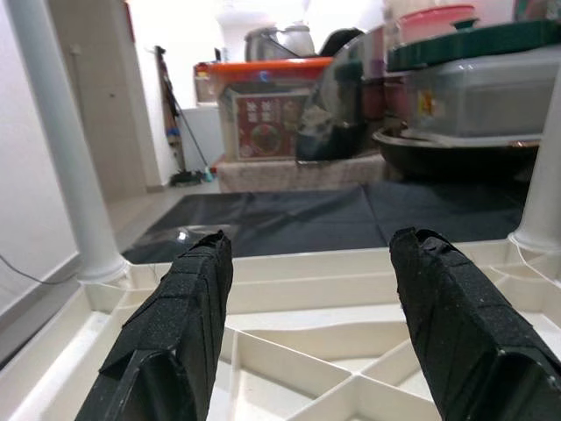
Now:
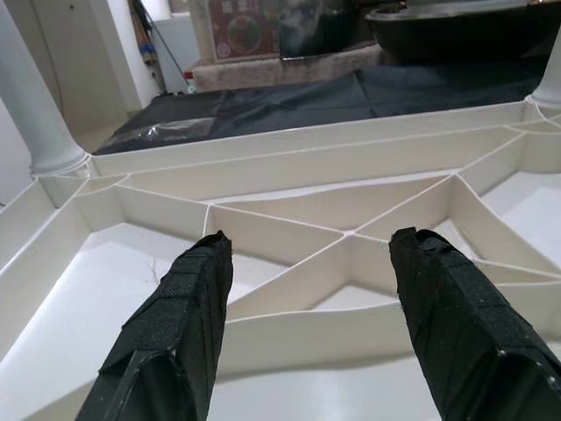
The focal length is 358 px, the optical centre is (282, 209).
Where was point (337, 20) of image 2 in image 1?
[347, 132]
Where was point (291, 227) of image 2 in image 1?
[306, 360]
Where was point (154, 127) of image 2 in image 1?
[185, 229]
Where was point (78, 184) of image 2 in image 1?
[120, 295]
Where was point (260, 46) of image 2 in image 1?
[279, 150]
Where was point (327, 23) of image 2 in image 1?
[339, 134]
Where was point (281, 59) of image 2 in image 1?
[297, 162]
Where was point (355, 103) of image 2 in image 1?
[362, 219]
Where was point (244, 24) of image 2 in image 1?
[266, 131]
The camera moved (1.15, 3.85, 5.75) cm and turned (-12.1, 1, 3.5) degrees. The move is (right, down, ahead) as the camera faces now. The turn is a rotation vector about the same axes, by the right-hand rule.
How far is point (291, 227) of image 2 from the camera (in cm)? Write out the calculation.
Match in image 1: (306, 360)
Lens distortion: small
Corrected for the turn = (306, 360) rotated by (12.1, -1, -3.5) degrees = (305, 276)
Disparity in y = 276 - 227 = 49 px
Pixels from centre = 276 - 209 = 67 px
Depth = (focal length * move down - pixels from centre * move ahead) / disparity = (358 * 3.85 - 67 * 5.75) / 49 = (1378.3 - 385.25) / 49 = 993.05 / 49 = 20.3 cm
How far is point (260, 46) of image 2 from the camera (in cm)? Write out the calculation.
Match in image 1: (279, 150)
Lens distortion: small
Corrected for the turn = (279, 150) rotated by (12.1, -1, -3.5) degrees = (266, 69)
Disparity in y = 69 - 46 = 23 px
Pixels from centre = 69 - 209 = -140 px
Depth = (focal length * move down - pixels from centre * move ahead) / disparity = (358 * 3.85 - (-140) * 5.75) / 23 = (1378.3 - (-805)) / 23 = 2183.3 / 23 = 94.9 cm
